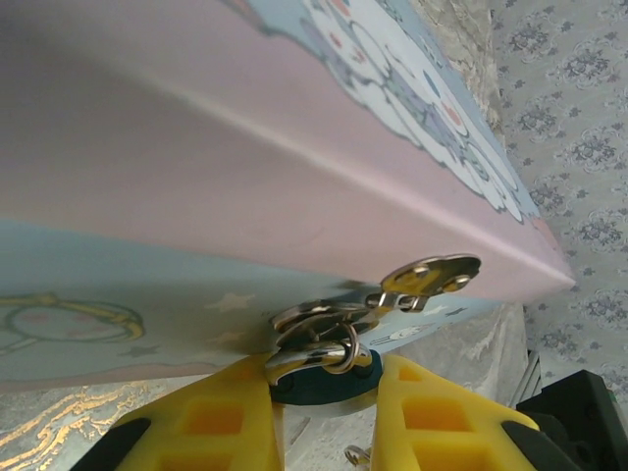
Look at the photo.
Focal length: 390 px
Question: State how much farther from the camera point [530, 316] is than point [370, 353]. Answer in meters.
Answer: about 0.542 m

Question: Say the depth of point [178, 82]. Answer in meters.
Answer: about 0.032 m

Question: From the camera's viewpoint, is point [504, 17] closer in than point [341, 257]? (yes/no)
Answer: no

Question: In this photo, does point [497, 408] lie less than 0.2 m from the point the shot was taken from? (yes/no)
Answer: yes

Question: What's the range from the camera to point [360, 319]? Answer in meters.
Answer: about 0.082 m

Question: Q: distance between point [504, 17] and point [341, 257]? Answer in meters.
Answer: about 0.661 m

